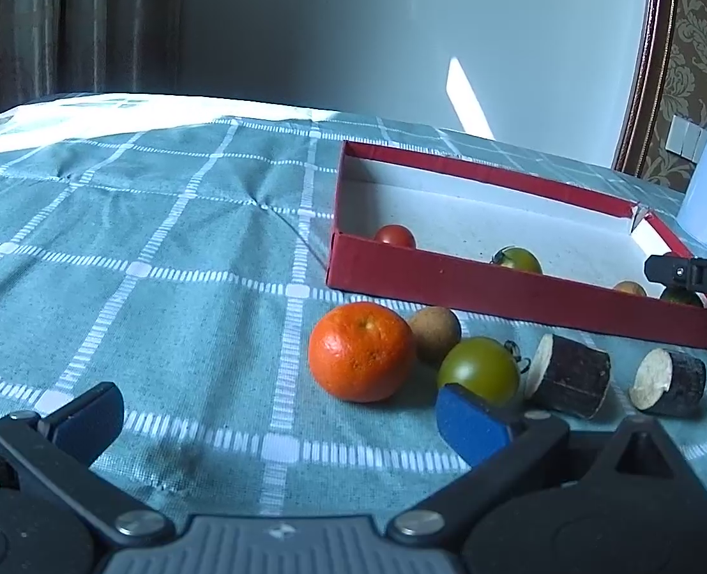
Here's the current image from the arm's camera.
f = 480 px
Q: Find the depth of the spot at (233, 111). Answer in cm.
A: 55.8 centimeters
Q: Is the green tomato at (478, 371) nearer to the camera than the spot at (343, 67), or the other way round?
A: the green tomato at (478, 371)
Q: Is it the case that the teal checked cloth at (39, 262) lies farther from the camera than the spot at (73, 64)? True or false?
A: false
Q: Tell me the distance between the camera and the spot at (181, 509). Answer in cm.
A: 13.3 centimeters
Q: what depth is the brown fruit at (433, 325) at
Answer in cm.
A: 21.7 centimeters
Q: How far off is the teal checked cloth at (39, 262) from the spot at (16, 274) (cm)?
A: 1.7 centimeters
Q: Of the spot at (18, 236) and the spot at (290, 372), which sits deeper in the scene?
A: the spot at (18, 236)
